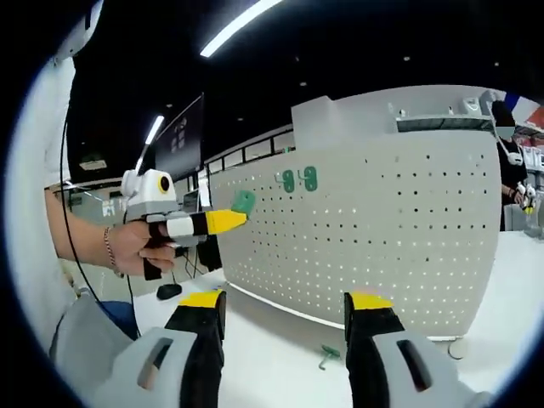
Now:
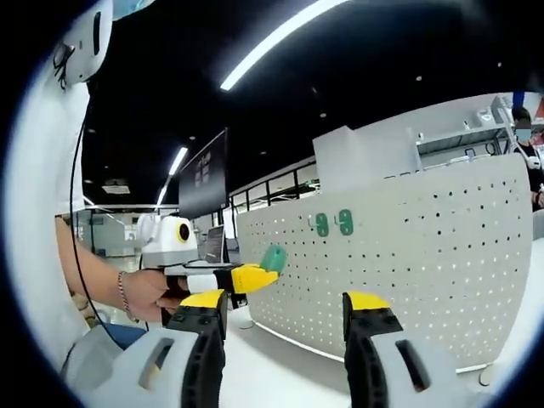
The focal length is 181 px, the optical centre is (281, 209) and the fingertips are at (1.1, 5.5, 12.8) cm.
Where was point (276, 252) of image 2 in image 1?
[245, 196]
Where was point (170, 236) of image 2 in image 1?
[152, 188]
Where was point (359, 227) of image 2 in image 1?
[322, 183]
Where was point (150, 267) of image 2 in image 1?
[133, 218]
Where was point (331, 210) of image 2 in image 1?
[297, 166]
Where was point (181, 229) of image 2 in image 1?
[162, 181]
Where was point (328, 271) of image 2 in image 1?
[294, 225]
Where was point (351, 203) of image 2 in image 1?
[317, 161]
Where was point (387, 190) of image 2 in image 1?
[355, 150]
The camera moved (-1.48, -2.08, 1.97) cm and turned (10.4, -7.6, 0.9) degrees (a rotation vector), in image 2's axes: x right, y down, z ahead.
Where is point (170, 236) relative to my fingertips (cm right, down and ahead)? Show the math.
Same point in image 1: (152, 188)
Lens distortion: too large to triangulate
Depth ≈ 19.0 cm
Right of the camera ≈ -13.7 cm
Down from the camera ≈ 3.4 cm
Offset = (right, down, depth) − fingertips = (-13.7, 3.4, 19.0) − (1.1, 5.5, 12.8) = (-14.8, -2.1, 6.2) cm
If I closed now, would that point be between the fingertips? no
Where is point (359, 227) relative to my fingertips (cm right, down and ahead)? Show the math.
Same point in image 1: (322, 183)
Lens distortion: too large to triangulate
Depth ≈ 27.7 cm
Right of the camera ≈ 12.7 cm
Down from the camera ≈ 3.0 cm
Offset = (right, down, depth) − fingertips = (12.7, 3.0, 27.7) − (1.1, 5.5, 12.8) = (11.6, -2.5, 14.9) cm
If I closed now, would that point be between the fingertips? no
